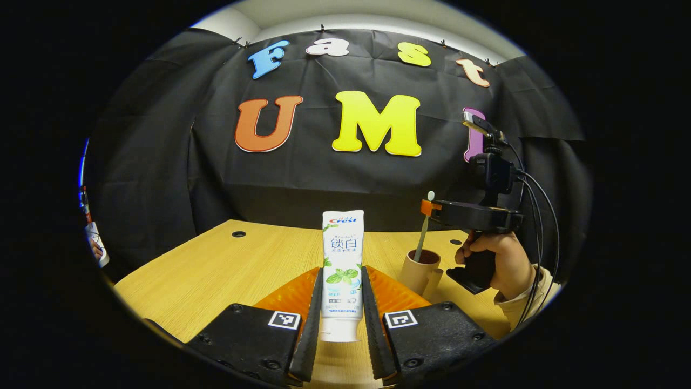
Q: Find the white toothpaste tube and give the pixel.
A: column 342, row 243
Q: Pixel column 382, row 102 is how far from the camera? A rough figure will do.
A: approximately 23 inches
Q: Estimate how far from the lens the wooden desktop located at column 227, row 265 is. A rough figure will do.
A: approximately 13 inches
Q: What depth would a depth sensor at the camera report for the tan cup? A rough figure will do.
A: approximately 11 inches
